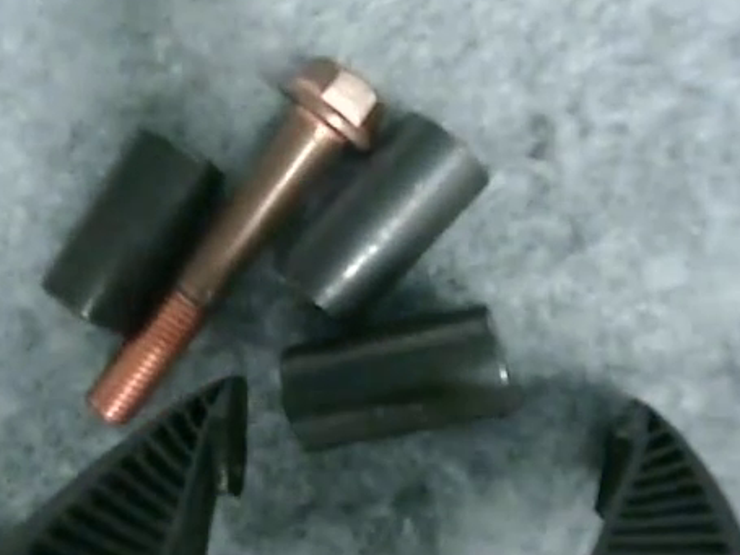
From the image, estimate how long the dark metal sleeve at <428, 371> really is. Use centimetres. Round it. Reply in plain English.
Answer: Around 3 centimetres, longest side.
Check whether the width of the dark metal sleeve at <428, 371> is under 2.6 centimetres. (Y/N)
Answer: Y.
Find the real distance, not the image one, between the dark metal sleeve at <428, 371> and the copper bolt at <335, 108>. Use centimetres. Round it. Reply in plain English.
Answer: Around 4 centimetres.
